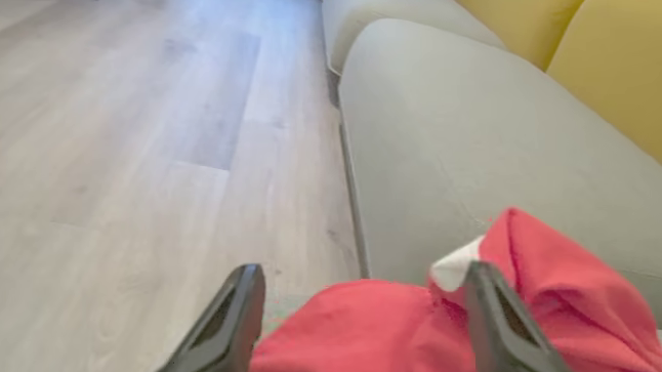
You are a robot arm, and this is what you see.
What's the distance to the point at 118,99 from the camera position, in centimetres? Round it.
around 139 cm
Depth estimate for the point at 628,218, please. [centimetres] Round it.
around 68 cm
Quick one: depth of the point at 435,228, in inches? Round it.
around 25 in
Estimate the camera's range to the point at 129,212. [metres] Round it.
around 1.00 m
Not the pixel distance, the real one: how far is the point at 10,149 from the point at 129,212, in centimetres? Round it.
around 31 cm
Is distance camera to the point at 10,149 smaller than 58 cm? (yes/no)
no
